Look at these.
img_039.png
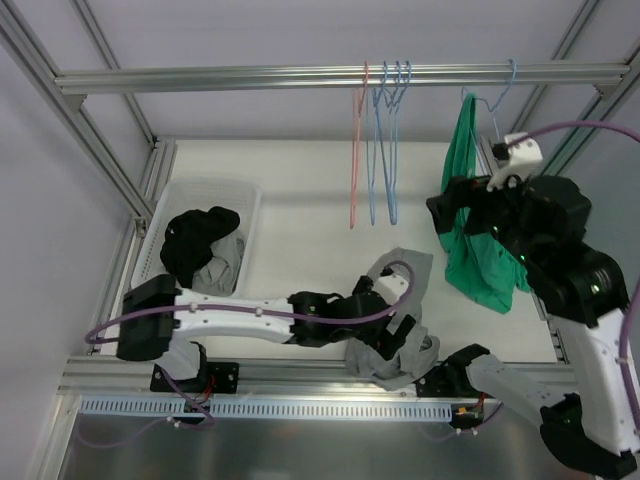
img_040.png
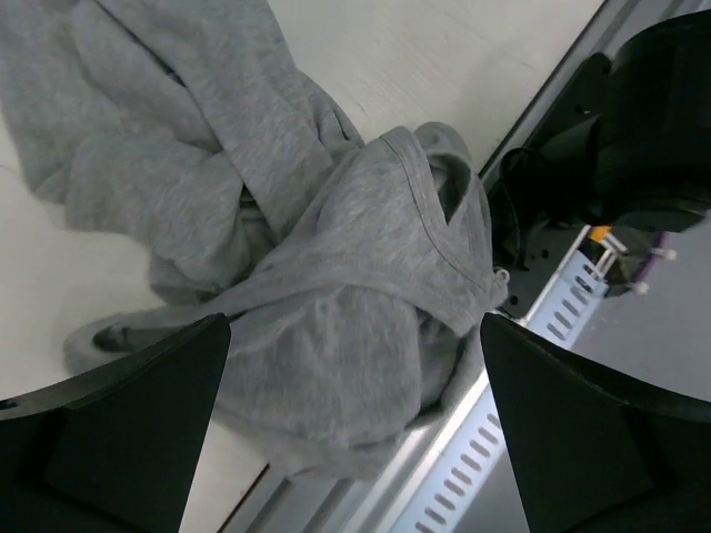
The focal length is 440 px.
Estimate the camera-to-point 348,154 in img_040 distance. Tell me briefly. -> 23.2 cm from the camera.
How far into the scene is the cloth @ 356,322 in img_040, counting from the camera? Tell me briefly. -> 22.4 cm from the camera.
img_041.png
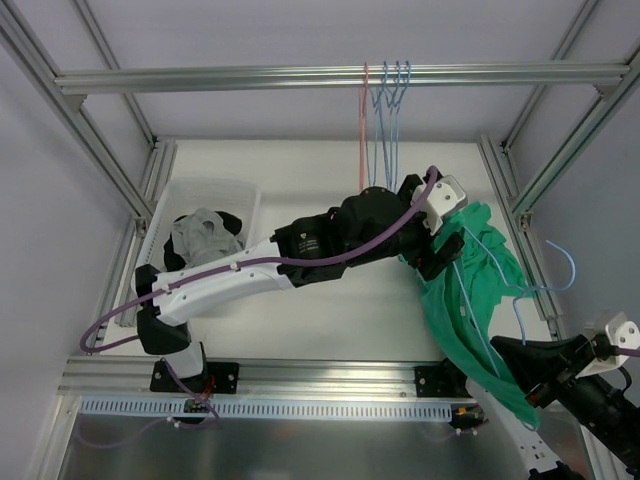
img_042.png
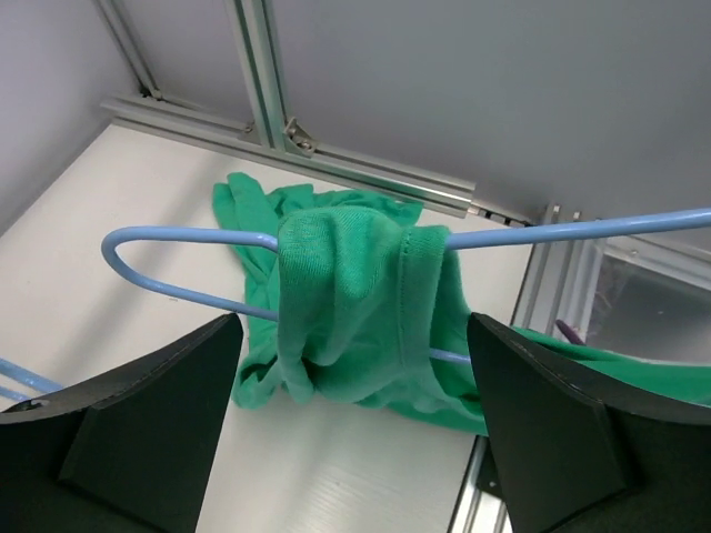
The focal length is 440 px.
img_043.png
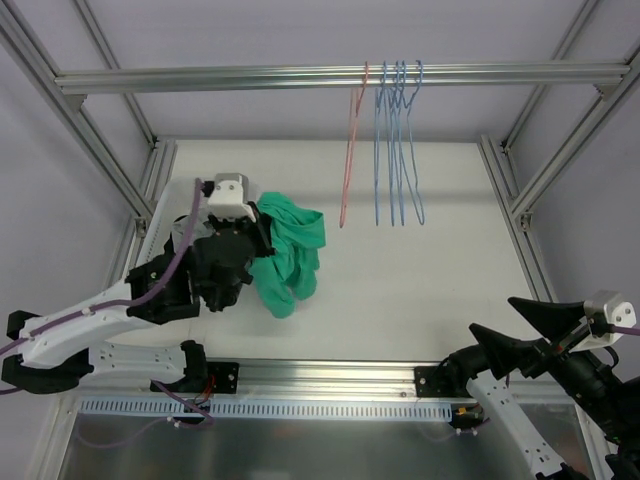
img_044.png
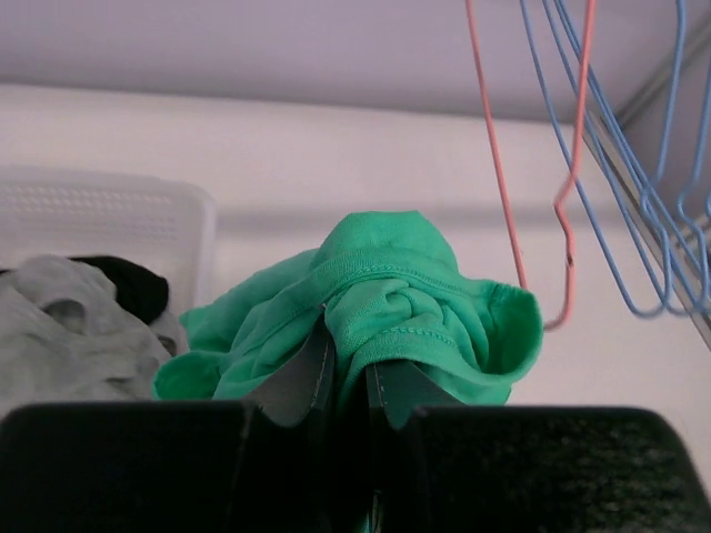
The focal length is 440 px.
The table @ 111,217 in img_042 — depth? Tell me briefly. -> About 63.8 cm from the camera.
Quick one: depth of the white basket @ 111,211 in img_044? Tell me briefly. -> The camera is 47.9 cm from the white basket @ 111,211 in img_044.
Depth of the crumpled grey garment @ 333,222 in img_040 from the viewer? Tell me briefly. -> Maybe 21.4 cm.
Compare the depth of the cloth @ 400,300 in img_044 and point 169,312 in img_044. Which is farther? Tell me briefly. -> Point 169,312 in img_044 is deeper.
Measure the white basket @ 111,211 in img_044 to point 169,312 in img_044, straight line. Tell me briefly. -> It comes to 14.3 cm.
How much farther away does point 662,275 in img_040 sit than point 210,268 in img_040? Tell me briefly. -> Approximately 11.0 cm.
